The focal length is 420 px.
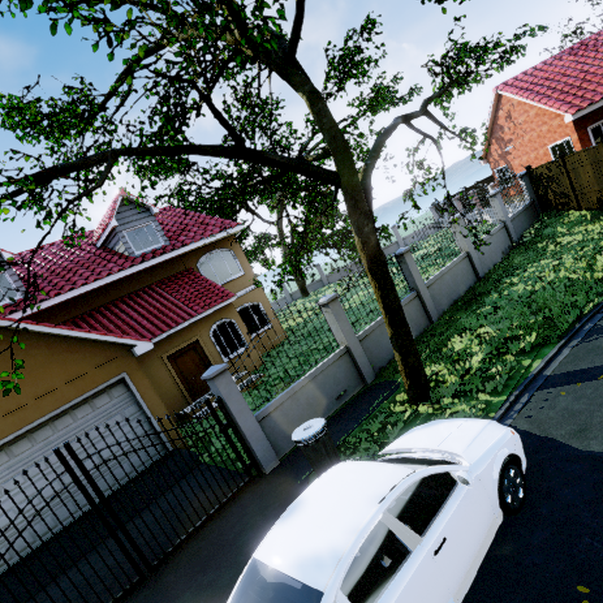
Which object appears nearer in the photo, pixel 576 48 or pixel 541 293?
pixel 541 293

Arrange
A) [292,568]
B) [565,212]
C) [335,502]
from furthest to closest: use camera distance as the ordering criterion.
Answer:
[565,212]
[335,502]
[292,568]

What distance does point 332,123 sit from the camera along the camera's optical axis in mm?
8328

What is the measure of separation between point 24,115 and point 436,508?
17.0 metres

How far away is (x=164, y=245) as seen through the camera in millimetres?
19214

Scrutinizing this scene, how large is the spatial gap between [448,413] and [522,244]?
42.3 feet

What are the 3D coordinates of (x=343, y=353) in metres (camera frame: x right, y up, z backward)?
(1.09, -1.38, -10.68)

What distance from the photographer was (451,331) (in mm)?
11281

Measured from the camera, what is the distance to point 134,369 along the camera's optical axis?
38.1 ft

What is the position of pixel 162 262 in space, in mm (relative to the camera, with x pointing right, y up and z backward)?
(-6176, 1652, -18990)

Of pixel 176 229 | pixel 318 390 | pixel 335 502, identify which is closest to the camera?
pixel 335 502

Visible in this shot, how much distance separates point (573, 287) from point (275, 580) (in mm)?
9836

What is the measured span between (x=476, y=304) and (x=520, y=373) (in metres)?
5.38

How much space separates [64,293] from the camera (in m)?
16.0

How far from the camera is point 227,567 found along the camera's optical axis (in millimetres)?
6151

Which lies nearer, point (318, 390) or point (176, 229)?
point (318, 390)

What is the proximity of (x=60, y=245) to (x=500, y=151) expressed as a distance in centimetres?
2604

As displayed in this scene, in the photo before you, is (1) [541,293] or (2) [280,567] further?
(1) [541,293]

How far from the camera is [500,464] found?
4.56 m

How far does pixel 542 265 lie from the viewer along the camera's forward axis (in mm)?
13012

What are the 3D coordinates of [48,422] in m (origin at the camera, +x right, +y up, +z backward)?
(-6.21, -3.02, -10.24)

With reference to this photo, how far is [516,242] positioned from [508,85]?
36.5ft

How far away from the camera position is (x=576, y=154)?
16.0 meters
